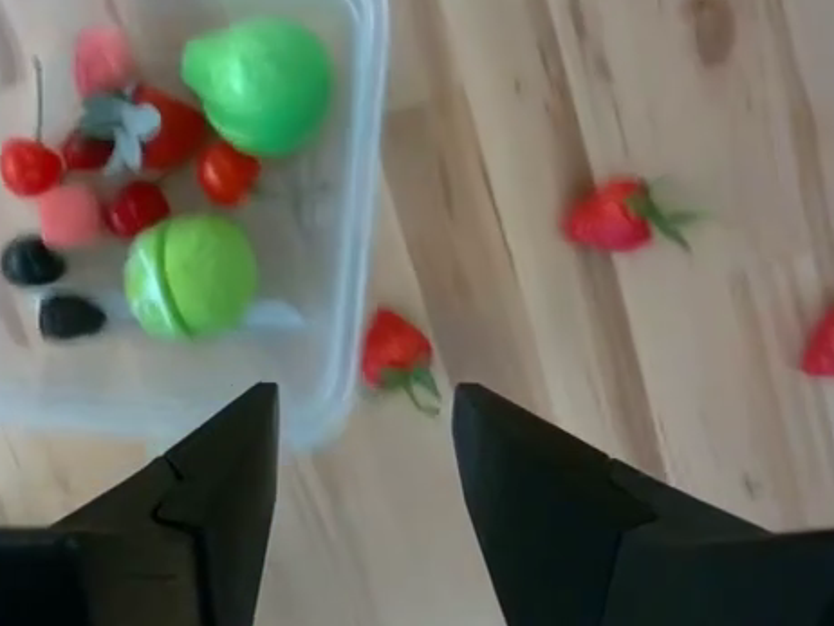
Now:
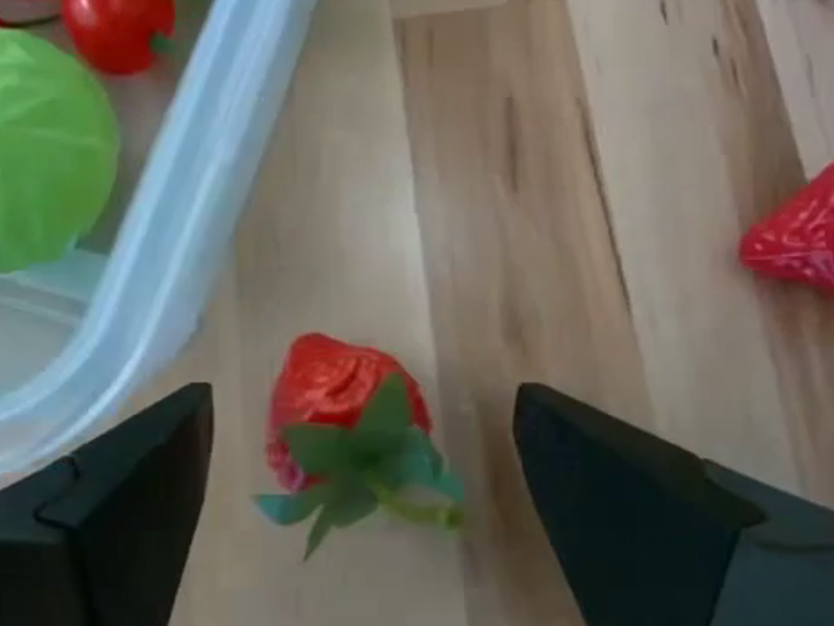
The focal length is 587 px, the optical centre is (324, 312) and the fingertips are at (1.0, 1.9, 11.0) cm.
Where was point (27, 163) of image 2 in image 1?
[227, 279]
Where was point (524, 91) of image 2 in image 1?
[448, 151]
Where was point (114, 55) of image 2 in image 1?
[230, 194]
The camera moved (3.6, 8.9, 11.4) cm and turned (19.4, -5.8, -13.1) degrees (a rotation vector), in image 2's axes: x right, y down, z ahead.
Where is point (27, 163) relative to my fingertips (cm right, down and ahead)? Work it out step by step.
Same point in image 1: (227, 279)
Lens distortion: small
Corrected for the turn = (227, 279) rotated by (-19.4, 5.8, 13.1) degrees = (272, 465)
Disparity in y = 465 - 163 = 302 px
Pixels from centre = 465 - 312 = 153 px
Depth = (focal length × move down - pixels from centre × move ahead) / disparity = (587 × 8.9 - 153 × 11.4) / 302 = (5224.3 - 1744.2) / 302 = 3480.1 / 302 = 11.5 cm
Right of the camera = (x - centre x) × depth / focal length = (27 - 324) × 11.5 / 587 = -5.8 cm
Down from the camera = (y - centre y) × depth / focal length = (163 - 312) × 11.5 / 587 = -2.9 cm
From the fingertips = (right, down, depth) - fingertips = (-5.8, -2.9, 11.5) - (1.0, 1.9, 11.0) = (-6.8, -4.8, 0.5) cm
Between the fingers? no
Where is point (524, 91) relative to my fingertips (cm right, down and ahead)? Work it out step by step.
Same point in image 1: (448, 151)
Lens distortion: small
Corrected for the turn = (448, 151) rotated by (-19.4, 5.8, 13.1) degrees = (519, 390)
Disparity in y = 390 - 91 = 299 px
Pixels from centre = 390 - 312 = 78 px
Depth = (focal length × move down - pixels from centre × move ahead) / disparity = (587 × 8.9 - 78 × 11.4) / 299 = (5224.3 - 889.2) / 299 = 4335.1 / 299 = 14.5 cm
Right of the camera = (x - centre x) × depth / focal length = (524 - 324) × 14.5 / 587 = 4.9 cm
Down from the camera = (y - centre y) × depth / focal length = (91 - 312) × 14.5 / 587 = -5.5 cm
From the fingertips = (right, down, depth) - fingertips = (4.9, -5.5, 14.5) - (1.0, 1.9, 11.0) = (3.9, -7.4, 3.5) cm
Between the fingers? no
